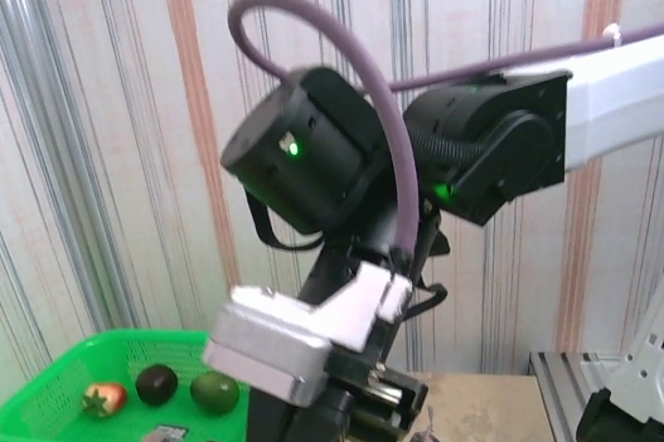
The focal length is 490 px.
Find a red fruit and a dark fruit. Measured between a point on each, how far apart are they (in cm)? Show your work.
Red fruit: at (105, 398), depth ~ 73.1 cm
Dark fruit: at (155, 385), depth ~ 73.5 cm
Offset across the image ~ 7.7 cm
Depth offset = 73.5 - 73.1 = 0.4 cm
Total distance = sqrt(offset across the image**2 + depth offset**2) = sqrt(7.7**2 + 0.4**2) = 7.7 cm
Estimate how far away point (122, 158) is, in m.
0.804
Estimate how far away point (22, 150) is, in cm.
75.7
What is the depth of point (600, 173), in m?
0.629
